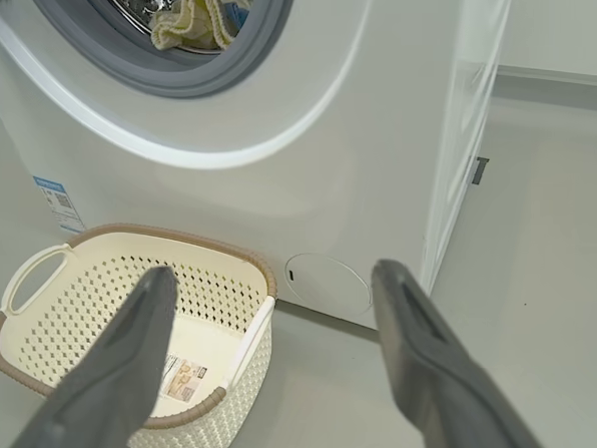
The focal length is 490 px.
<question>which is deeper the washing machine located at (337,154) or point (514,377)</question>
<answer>point (514,377)</answer>
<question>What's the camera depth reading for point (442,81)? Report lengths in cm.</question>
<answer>approx. 37.3 cm</answer>
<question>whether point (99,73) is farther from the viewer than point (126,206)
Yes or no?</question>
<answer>no</answer>
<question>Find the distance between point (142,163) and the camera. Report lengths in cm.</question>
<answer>approx. 59.2 cm</answer>
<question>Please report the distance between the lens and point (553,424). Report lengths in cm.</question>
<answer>approx. 54.8 cm</answer>
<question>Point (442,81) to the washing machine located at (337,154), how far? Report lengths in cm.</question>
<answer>approx. 12.0 cm</answer>
